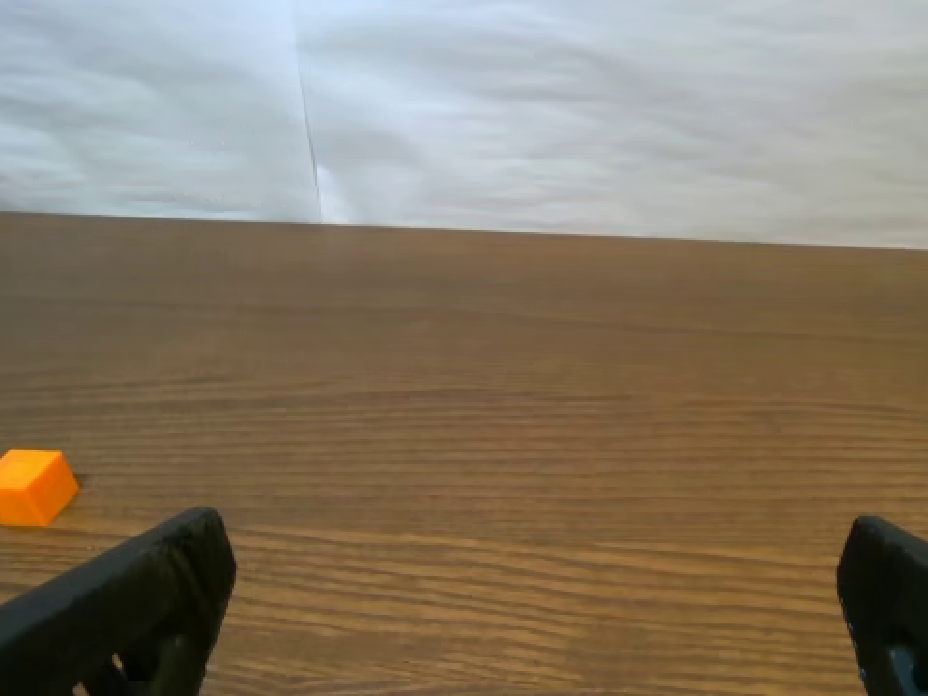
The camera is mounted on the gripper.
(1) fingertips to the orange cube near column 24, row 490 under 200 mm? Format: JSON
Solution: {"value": false}
